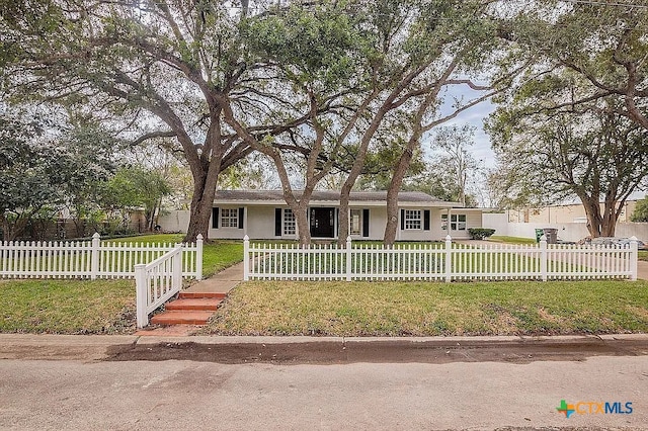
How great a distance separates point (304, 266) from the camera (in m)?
8.51

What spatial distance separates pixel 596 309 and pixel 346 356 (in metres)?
4.73

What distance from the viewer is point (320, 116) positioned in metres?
14.5

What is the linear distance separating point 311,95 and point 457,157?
31.4m

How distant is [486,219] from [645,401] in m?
32.8

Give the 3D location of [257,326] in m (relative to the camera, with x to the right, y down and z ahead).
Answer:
(-1.04, 1.73, 6.09)

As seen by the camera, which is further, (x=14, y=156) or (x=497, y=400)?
(x=14, y=156)

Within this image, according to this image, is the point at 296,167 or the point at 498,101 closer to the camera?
the point at 498,101

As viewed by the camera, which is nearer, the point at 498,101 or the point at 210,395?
the point at 210,395

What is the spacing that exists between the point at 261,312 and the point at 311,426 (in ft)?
11.3

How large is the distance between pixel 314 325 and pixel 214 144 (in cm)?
1149

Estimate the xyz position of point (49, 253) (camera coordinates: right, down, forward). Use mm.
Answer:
(-5857, 809, 8305)

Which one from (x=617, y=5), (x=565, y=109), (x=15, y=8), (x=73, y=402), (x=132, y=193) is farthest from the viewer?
(x=132, y=193)

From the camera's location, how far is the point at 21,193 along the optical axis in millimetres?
8406

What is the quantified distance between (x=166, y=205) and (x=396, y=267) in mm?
26162

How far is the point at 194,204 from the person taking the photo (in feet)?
55.0

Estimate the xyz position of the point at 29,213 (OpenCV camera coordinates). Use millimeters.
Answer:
(-7593, -39, 10062)

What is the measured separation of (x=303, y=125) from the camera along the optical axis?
16.1 metres

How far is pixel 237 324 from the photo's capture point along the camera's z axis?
6137 mm

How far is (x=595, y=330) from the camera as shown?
6102 mm

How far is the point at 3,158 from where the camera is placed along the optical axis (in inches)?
332

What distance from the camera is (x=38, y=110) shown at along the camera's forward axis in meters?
11.6

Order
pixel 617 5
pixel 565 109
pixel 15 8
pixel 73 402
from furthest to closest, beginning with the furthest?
pixel 565 109, pixel 617 5, pixel 15 8, pixel 73 402
